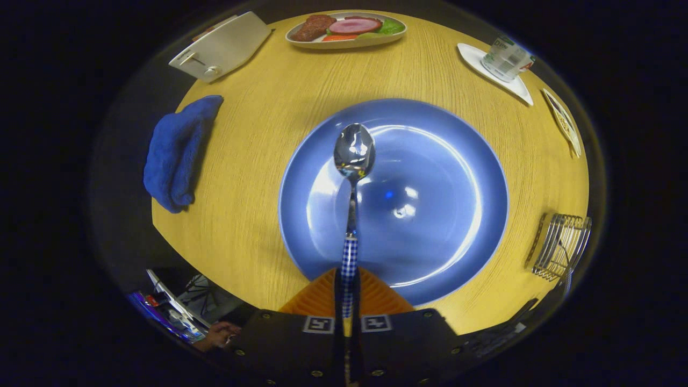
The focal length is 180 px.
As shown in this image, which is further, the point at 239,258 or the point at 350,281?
the point at 239,258

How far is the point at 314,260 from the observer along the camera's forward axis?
0.492 ft

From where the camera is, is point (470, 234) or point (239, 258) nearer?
point (470, 234)

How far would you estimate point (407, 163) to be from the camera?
149 mm

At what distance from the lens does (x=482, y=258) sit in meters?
0.127

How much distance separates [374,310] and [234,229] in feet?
0.637

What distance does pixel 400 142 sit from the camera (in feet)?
0.482

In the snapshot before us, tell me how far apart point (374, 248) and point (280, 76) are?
273 millimetres

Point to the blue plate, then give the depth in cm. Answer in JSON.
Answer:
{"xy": [456, 177], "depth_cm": 14.3}

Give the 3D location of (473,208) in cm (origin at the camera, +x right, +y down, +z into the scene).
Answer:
(12.0, 0.8, 14.0)

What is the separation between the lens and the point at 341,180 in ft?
0.511

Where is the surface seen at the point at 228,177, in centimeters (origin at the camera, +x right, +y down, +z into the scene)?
(-15.2, -3.4, 18.3)

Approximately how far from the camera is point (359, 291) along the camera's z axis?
100mm

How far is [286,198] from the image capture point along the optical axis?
14.0cm

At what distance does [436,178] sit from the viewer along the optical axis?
146 mm

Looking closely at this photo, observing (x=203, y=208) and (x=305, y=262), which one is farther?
(x=203, y=208)

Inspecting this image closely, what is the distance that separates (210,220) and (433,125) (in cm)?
29.9

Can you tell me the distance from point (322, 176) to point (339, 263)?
9.4cm
